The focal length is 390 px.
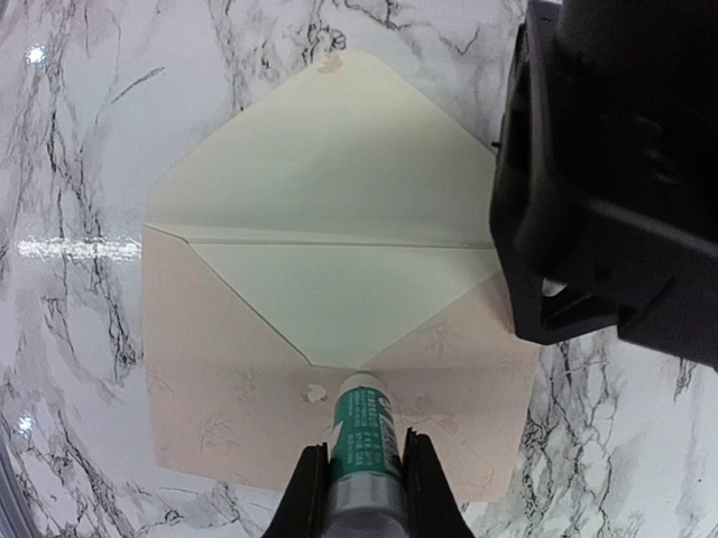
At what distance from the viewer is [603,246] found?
3.5 cm

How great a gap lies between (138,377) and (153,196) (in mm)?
78

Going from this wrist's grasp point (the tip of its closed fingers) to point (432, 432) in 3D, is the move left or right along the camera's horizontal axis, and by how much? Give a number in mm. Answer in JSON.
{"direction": "right", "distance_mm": 32}

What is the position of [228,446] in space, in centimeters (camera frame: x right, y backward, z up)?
(-5.2, -14.8, -7.7)

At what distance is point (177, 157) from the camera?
13.7 cm

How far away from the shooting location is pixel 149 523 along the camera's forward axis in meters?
0.16

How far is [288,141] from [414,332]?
0.08 meters

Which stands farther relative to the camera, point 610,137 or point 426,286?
point 426,286

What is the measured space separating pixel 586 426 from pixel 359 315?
0.12 m

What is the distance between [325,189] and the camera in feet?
0.45

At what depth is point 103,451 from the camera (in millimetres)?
153

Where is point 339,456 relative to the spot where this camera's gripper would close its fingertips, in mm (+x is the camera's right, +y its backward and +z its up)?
(-4, 11, 8)

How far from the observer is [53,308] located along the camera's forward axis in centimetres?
14.7

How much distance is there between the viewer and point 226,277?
141 mm

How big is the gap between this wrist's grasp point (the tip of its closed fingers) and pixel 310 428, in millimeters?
56

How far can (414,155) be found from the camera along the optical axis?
13.4cm

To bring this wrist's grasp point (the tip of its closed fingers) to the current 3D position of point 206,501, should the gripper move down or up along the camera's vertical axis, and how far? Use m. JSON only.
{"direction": "down", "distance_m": 0.060}

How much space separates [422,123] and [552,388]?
118mm

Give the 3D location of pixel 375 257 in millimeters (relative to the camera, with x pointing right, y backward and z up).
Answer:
(9, -138, 3)

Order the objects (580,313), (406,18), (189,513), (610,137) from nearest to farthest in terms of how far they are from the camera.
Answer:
(610,137), (580,313), (406,18), (189,513)

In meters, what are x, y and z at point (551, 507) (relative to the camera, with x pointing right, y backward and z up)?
(0.099, -0.147, -0.118)

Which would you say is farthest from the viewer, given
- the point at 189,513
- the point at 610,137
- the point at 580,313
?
the point at 189,513

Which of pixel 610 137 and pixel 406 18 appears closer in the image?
pixel 610 137

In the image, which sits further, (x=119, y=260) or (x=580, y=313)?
(x=119, y=260)

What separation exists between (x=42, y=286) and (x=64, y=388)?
0.05 m

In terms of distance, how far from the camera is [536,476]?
0.478 feet

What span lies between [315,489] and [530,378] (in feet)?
0.35
